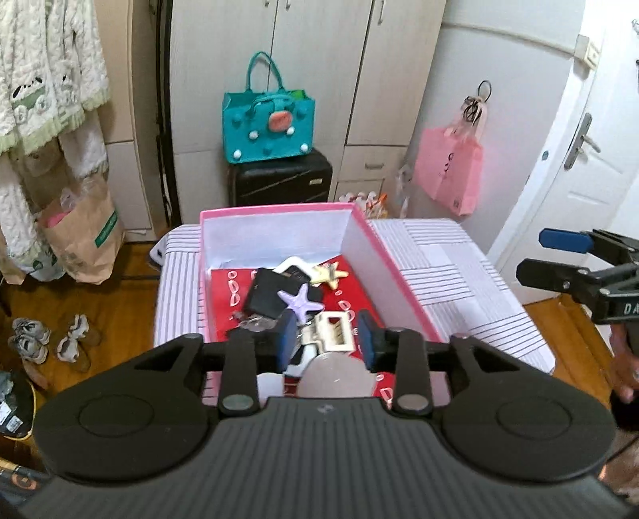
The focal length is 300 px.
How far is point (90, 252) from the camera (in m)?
0.820
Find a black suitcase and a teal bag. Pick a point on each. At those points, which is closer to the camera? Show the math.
Black suitcase: at (300, 179), depth ≈ 100.4 cm
Teal bag: at (267, 125), depth ≈ 87.8 cm
Depths: 87.8 < 100.4
Closer to the camera: teal bag
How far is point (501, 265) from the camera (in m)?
1.041
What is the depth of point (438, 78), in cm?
110.9
